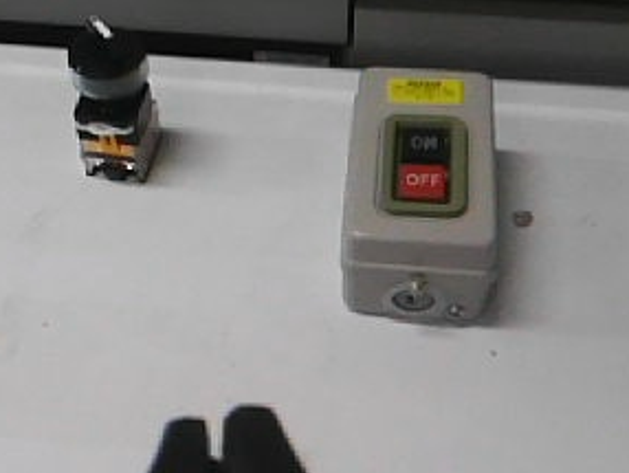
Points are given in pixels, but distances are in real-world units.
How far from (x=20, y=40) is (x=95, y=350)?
218mm

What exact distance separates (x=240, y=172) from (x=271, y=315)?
0.084 metres

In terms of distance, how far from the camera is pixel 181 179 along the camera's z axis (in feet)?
1.629

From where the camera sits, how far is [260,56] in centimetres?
55.8

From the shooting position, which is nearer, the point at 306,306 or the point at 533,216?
the point at 306,306

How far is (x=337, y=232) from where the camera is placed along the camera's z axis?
477 mm

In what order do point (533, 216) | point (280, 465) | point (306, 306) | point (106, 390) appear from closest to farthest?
point (280, 465) → point (106, 390) → point (306, 306) → point (533, 216)

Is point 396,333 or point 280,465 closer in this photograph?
point 280,465

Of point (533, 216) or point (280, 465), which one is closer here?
point (280, 465)

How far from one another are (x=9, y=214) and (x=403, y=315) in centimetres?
18.2

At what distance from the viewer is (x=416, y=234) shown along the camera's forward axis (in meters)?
0.411

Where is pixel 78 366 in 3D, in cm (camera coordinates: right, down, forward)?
(-9.4, 5.2, 42.8)

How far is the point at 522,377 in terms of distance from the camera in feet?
1.412

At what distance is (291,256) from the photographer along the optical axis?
46.8 cm

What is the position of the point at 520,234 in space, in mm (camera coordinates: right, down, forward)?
(88, -1, 479)

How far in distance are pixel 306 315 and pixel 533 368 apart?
0.090 m

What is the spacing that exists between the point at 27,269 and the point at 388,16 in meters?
0.214

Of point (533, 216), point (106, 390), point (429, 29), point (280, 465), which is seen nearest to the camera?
point (280, 465)

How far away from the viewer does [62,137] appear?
0.514 m

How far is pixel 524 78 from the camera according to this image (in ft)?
1.814

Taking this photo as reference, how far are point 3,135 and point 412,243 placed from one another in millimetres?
220

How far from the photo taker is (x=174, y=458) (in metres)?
0.100

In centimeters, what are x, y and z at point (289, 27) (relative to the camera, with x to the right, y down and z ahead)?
(-1.3, -10.5, 54.4)
